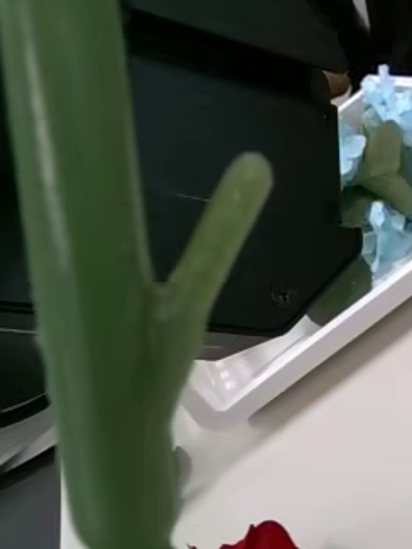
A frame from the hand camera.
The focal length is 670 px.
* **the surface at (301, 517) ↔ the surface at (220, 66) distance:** 41 cm.
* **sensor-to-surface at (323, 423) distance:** 52 cm.
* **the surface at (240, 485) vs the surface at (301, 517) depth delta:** 7 cm.
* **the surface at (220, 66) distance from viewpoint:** 10 cm.
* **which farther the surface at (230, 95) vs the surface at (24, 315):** The surface at (230, 95).
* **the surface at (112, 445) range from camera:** 6 cm.
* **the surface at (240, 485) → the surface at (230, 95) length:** 47 cm.
